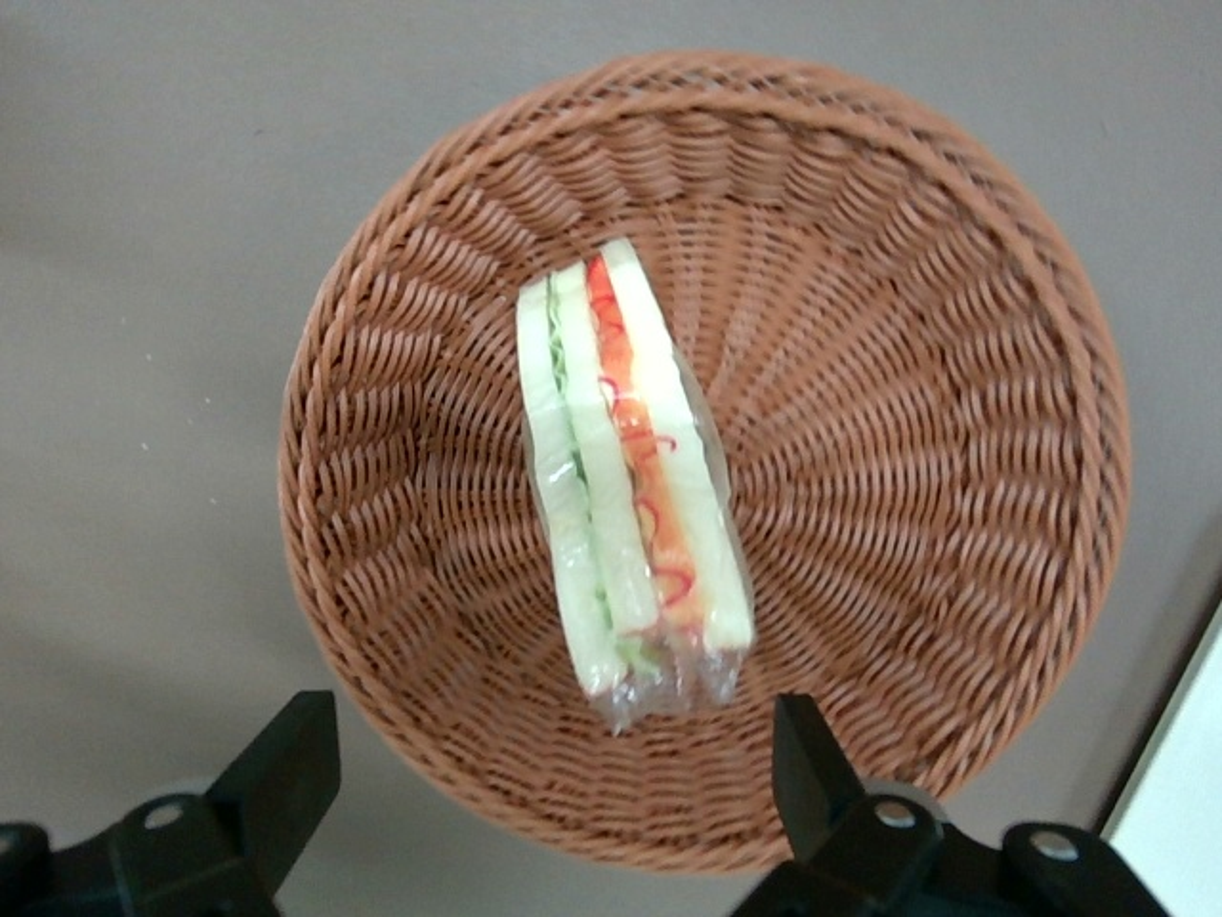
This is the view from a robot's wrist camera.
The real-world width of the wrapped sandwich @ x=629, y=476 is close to 5.3cm.
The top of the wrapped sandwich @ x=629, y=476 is 13.3cm above the table.
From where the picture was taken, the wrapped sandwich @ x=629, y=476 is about 20.3cm away.
